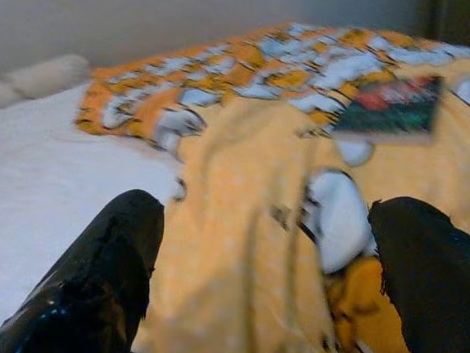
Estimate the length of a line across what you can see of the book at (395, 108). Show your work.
Real span ≈ 12.8 cm
Endpoints: (346, 107), (435, 109)
Span in the image = √((435 − 346)² + (109 − 107)²) = 89 px
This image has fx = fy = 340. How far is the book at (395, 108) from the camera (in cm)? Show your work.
Distance = focal length × real span / span in the image = 340 × 12.8 / 89 = 48.9 cm
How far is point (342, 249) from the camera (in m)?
0.312
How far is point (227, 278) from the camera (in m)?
0.303
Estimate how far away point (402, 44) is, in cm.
80.4
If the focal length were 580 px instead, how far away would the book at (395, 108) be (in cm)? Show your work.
Distance = focal length × real span / span in the image = 580 × 12.8 / 89 = 83.4 cm
